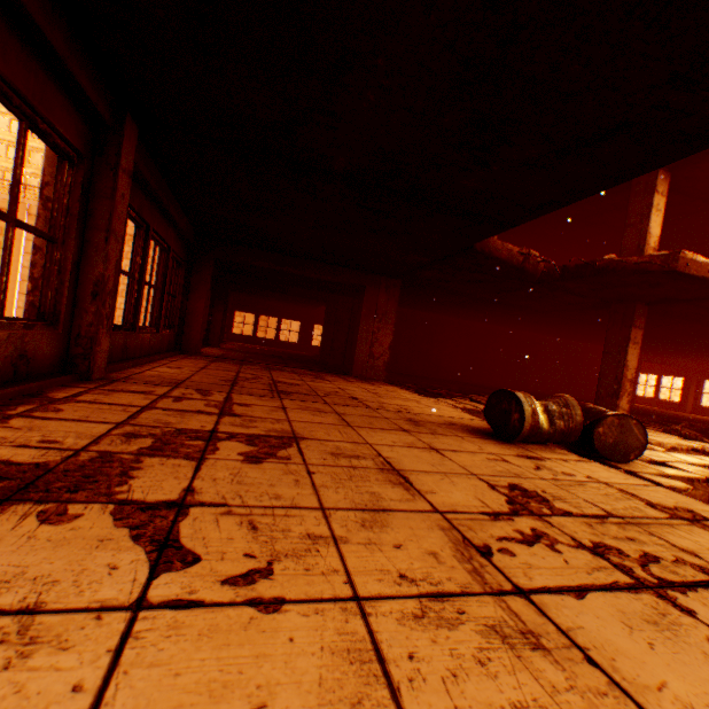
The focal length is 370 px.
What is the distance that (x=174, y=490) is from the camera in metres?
1.52

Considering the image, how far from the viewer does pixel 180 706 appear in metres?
0.67

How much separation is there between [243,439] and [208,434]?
24 centimetres

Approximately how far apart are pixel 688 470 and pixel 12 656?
568 cm

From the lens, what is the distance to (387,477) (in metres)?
2.07

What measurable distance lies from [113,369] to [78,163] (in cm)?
216

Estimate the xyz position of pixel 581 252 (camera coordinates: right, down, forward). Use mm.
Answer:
(8696, -3883, 14034)

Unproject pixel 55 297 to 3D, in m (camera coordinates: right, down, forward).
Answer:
(-2.61, -0.50, 3.25)

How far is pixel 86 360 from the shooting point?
3.55 m

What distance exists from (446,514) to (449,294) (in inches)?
370

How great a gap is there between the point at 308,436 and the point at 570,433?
9.22 feet

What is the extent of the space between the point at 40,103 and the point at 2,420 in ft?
7.20

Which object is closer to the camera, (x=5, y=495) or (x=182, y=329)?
(x=5, y=495)

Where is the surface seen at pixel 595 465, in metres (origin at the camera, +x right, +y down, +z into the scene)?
(2.15, 0.99, 3.23)

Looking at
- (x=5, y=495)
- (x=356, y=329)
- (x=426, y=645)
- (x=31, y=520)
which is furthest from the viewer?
(x=356, y=329)

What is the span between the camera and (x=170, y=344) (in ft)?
25.1

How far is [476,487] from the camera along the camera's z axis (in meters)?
2.14

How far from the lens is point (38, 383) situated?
9.35ft

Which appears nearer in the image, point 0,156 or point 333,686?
point 333,686

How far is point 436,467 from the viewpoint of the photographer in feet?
7.93

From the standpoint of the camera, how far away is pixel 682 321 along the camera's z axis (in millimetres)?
9503

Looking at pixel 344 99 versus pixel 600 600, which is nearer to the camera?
pixel 600 600

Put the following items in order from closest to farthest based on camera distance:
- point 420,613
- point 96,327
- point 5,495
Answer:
point 420,613, point 5,495, point 96,327
